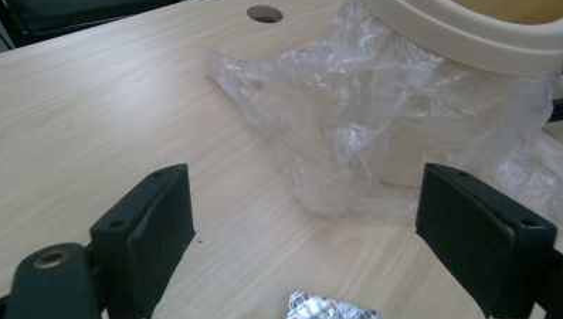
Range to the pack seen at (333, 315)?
Around 18 centimetres.
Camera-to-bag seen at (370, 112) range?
The camera is 18 centimetres from the bag seen at (370, 112).
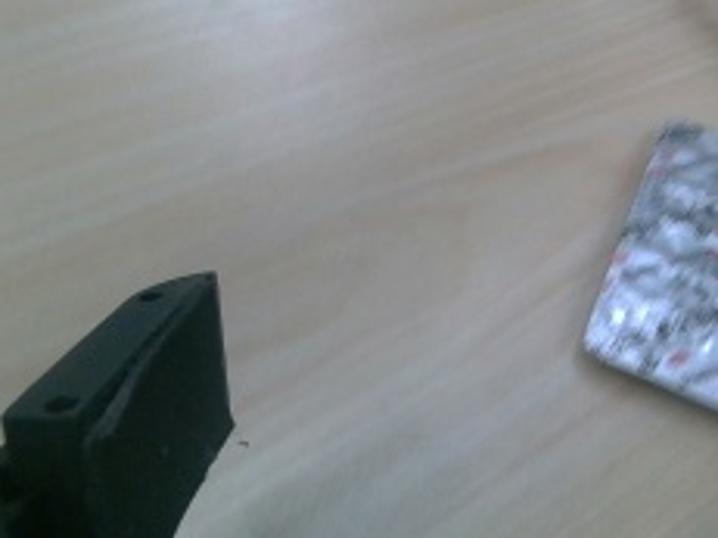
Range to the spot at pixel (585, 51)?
Around 22 centimetres.
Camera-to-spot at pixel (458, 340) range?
The camera is 16 centimetres from the spot at pixel (458, 340).
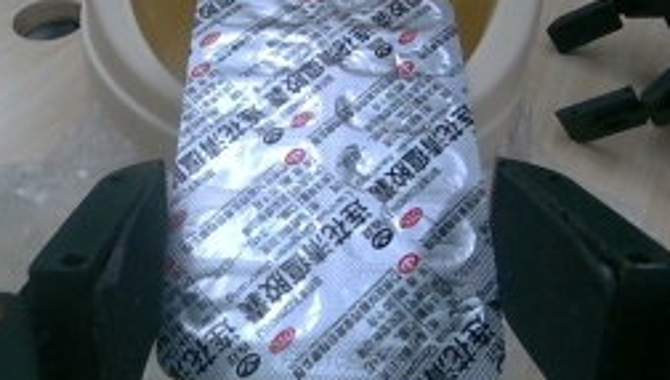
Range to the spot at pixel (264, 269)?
Around 9 centimetres.
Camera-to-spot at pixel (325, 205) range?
The camera is 10 centimetres from the spot at pixel (325, 205).
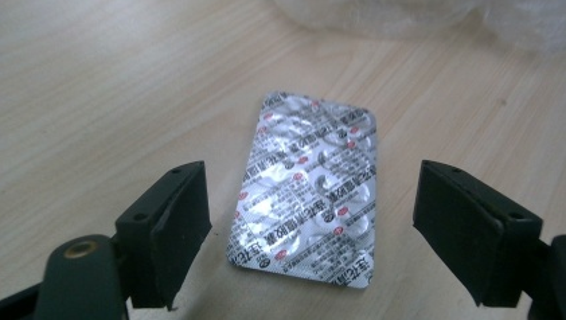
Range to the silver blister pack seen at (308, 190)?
Around 12 centimetres.
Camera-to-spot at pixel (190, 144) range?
The camera is 14 centimetres from the spot at pixel (190, 144).
